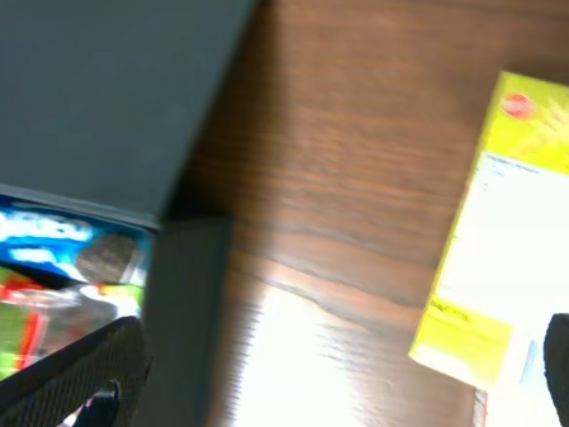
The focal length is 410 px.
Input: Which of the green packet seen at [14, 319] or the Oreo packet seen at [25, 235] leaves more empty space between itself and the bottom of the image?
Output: the Oreo packet
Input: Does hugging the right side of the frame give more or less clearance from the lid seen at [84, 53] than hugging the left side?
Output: more
